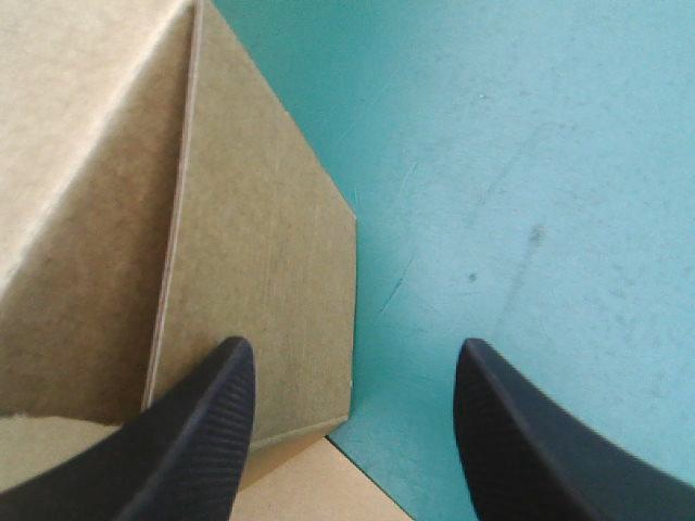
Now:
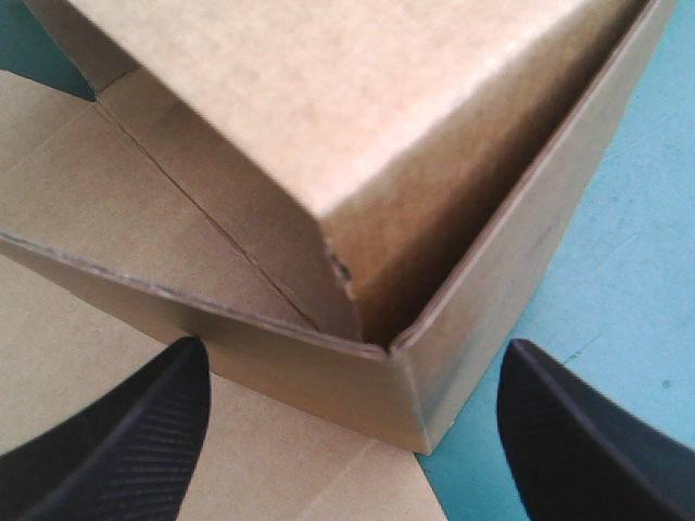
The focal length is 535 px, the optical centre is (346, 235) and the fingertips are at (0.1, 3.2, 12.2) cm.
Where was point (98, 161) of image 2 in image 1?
out of view
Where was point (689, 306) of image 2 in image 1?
[471, 207]
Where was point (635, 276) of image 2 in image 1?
[425, 197]
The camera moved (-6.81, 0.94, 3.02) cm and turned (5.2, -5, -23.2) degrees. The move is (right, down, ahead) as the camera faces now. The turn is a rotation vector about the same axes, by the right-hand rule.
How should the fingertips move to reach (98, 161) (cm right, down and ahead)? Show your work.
In image 1: out of view, so can't triangulate
Estimated depth ≈ 31.6 cm
Right of the camera ≈ -14.5 cm
Down from the camera ≈ -4.3 cm
From the fingertips = (right, down, depth) − fingertips = (-14.5, -4.3, 31.6) − (0.1, 3.2, 12.2) = (-14.6, -7.5, 19.4) cm
Between the fingers? no
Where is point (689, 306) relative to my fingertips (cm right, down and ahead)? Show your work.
In image 1: (471, 207)
Lens distortion: small
With the camera's turn undone = (471, 207) rotated by (-5.2, 5, 23.2) degrees = (512, 317)
Shift in x = 512 − 689 = -177 px
Pixels from centre = 512 − 346 = 166 px
Depth = (focal length × move right − pixels from centre × move ahead) ÷ shift = (535 × (-6.81) − 166 × 3.02) ÷ (-177) = (-3643.35 − 501.32) ÷ (-177) = -4144.67 ÷ (-177) = 23.4 cm
Right of the camera ≈ 14.8 cm
Down from the camera ≈ 3.1 cm
From the fingertips = (right, down, depth) − fingertips = (14.8, 3.1, 23.4) − (0.1, 3.2, 12.2) = (14.7, -0.1, 11.2) cm
Between the fingers? no
